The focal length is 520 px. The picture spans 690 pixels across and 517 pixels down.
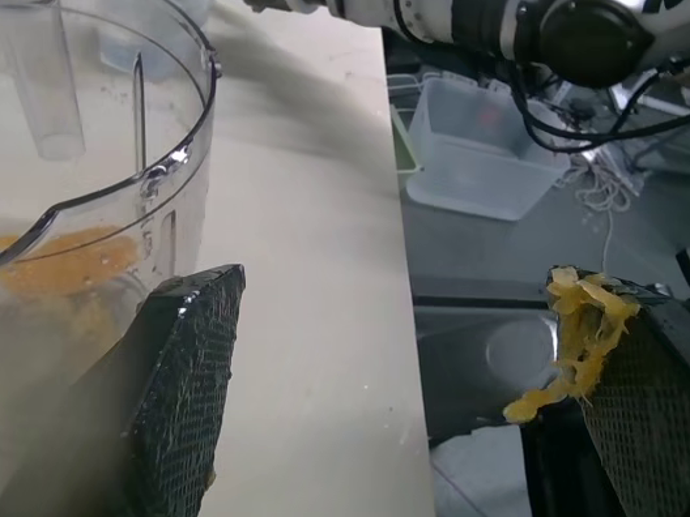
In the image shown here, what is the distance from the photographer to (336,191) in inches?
16.17

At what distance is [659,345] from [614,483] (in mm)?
26

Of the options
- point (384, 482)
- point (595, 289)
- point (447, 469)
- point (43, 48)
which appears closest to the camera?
point (595, 289)

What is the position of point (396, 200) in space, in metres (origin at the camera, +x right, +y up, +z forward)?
(0.042, 0.048, 0.423)

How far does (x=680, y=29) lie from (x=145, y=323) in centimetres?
34.1

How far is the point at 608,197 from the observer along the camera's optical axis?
4.876 feet

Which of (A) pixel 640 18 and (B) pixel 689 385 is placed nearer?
(B) pixel 689 385

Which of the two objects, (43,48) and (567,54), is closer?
(43,48)

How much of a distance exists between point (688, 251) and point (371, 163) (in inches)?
14.60

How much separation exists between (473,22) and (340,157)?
148 millimetres

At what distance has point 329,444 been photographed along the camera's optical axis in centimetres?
29.1

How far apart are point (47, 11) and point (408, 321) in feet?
0.875

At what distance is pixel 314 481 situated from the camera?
277 millimetres

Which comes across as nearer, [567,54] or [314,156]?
[567,54]

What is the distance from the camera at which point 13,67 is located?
0.201 meters

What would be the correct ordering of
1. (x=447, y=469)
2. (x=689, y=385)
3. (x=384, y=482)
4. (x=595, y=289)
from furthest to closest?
(x=447, y=469) > (x=384, y=482) > (x=595, y=289) > (x=689, y=385)

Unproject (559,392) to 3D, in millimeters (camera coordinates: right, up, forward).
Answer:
(39, -24, 93)

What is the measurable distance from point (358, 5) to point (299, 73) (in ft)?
0.328

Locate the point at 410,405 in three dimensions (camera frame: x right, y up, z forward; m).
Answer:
(0.041, -0.091, 0.319)

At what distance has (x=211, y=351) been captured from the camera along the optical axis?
0.082m

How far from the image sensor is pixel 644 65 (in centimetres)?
30.9

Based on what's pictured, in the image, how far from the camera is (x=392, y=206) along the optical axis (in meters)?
0.417

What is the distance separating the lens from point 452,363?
18.51 inches
